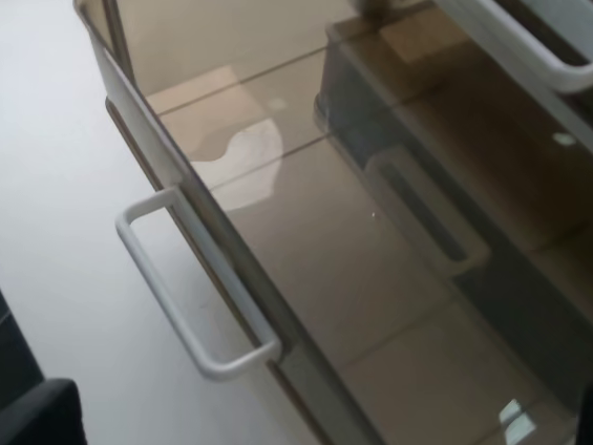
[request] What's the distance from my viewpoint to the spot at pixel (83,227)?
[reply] The spot at pixel (83,227) sits about 17.7 inches away.
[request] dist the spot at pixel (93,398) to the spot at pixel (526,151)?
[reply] Approximately 12.0 inches.
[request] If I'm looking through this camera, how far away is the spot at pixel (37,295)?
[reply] 16.7 inches.
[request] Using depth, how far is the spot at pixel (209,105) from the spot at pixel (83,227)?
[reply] Around 5.1 inches, point to point.
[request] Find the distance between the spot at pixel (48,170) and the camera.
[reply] 18.4 inches or so.
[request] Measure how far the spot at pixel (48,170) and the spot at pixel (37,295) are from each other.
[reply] Around 3.8 inches.
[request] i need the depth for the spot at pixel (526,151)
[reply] Maybe 15.6 inches.
